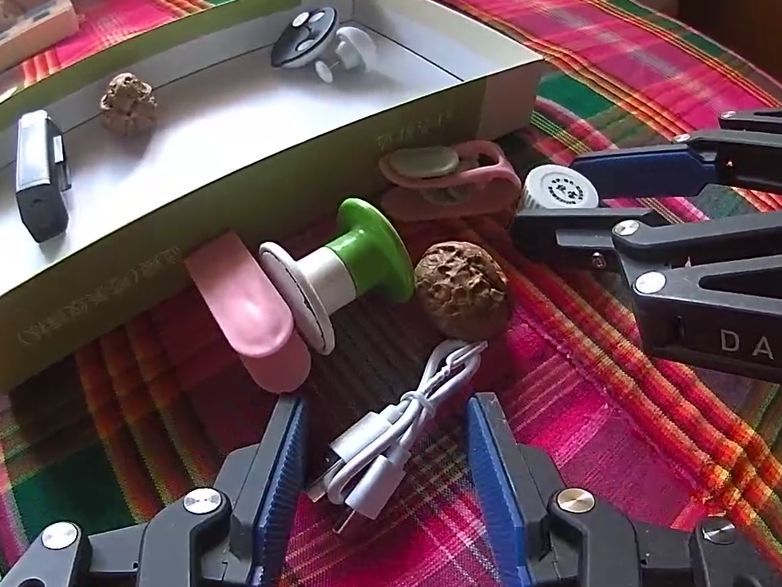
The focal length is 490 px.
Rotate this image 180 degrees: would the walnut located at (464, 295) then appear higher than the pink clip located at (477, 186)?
Yes
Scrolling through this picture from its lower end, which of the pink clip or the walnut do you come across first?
The walnut
